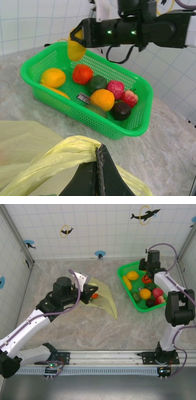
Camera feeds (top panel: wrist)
shallower of pixel (x=85, y=176) and the green tray seen at (x=139, y=122): pixel (x=85, y=176)
shallower of pixel (x=11, y=142) and pixel (x=93, y=179): pixel (x=93, y=179)
shallower of pixel (x=116, y=25) and pixel (x=2, y=104): pixel (x=116, y=25)
measured depth of pixel (x=8, y=45): 58.6 cm
pixel (x=7, y=61) distance from viewpoint: 55.1 cm
range pixel (x=2, y=104) to the green tray seen at (x=139, y=122): 38.2 cm
